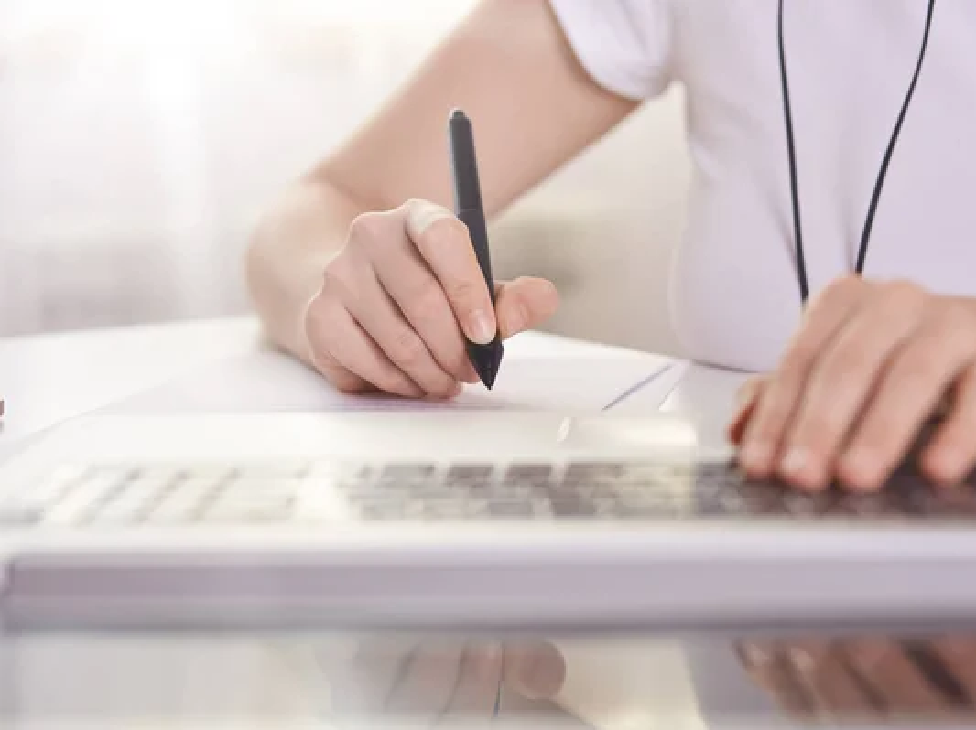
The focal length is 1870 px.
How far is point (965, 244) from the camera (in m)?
1.101
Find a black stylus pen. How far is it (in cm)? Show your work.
Position in the image: (477, 235)
Opposite edges: (458, 110), (491, 385)
Size in the image = √((491 - 458)² + (385 - 110)²) = 277 px
Physical size ≈ 14.5 cm
Depth = focal length × physical size / size in the image = 1870 × 14.5 / 277 = 97.9 cm
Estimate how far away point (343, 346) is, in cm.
98.9
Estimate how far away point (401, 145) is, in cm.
125.2
